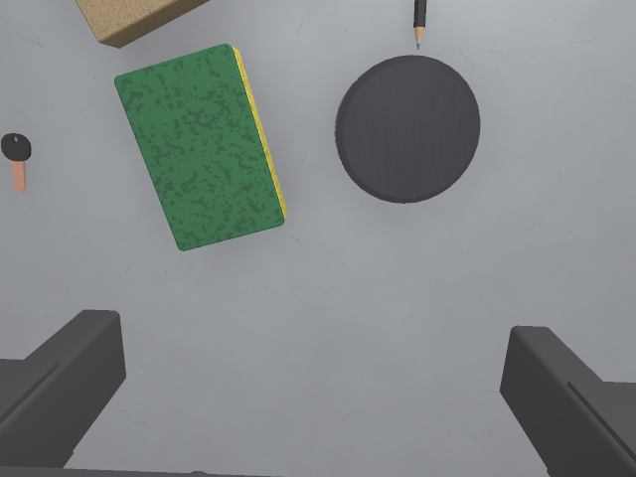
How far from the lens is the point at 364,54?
0.885ft

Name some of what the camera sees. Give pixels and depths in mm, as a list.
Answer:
- key (17,157): 288 mm
- sponge (204,146): 260 mm
- can (407,128): 249 mm

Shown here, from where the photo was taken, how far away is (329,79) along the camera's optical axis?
0.27 metres

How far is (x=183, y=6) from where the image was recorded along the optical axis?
0.25 meters

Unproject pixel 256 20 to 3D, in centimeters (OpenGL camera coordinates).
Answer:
(-3.8, 13.4, -26.5)

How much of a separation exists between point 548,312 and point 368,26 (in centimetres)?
23.9

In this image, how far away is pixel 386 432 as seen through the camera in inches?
13.94

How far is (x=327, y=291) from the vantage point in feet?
1.04

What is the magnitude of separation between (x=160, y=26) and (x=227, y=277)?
0.557 feet

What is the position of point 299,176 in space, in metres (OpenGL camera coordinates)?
(-0.013, 0.042, -0.293)

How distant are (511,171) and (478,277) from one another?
0.257 ft

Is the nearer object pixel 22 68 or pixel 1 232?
pixel 22 68

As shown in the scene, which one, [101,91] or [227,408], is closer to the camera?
[101,91]

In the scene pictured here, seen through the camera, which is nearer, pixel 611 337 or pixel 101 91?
pixel 101 91

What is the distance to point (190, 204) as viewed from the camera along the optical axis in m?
0.27

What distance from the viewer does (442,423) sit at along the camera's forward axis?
0.35m

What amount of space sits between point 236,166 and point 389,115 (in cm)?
9.6

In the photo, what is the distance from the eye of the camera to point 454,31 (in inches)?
10.45
